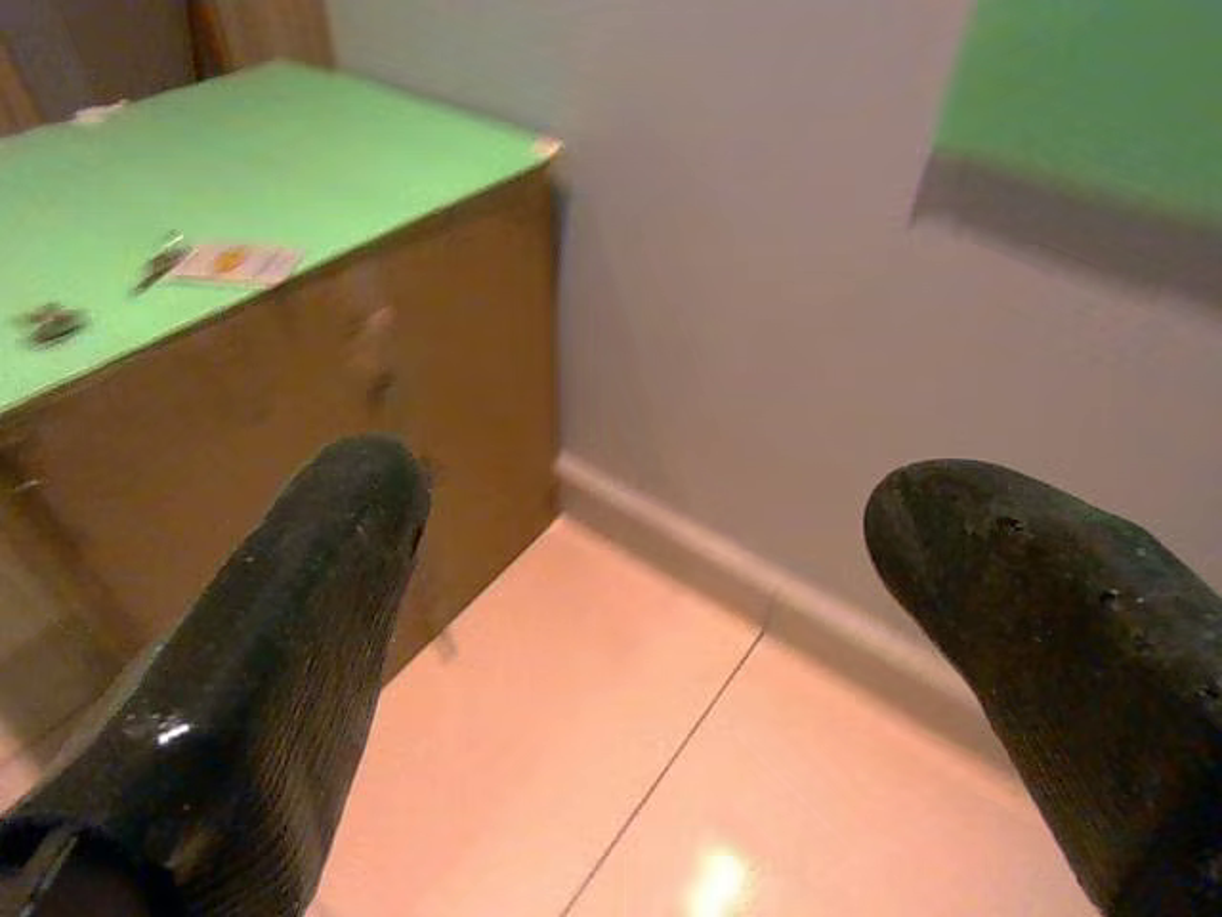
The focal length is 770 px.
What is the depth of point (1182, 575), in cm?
6.8
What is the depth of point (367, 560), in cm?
7.9
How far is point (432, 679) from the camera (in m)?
0.864
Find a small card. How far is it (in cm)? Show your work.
Location: (214, 262)
Edges: (181, 260), (295, 268)
Apparent span = √((295 - 181)² + (268 - 260)²) = 114 px
True span ≈ 8.3 cm
Depth = focal length × true span / apparent span = 770 × 8.3 / 114 = 56.1 cm
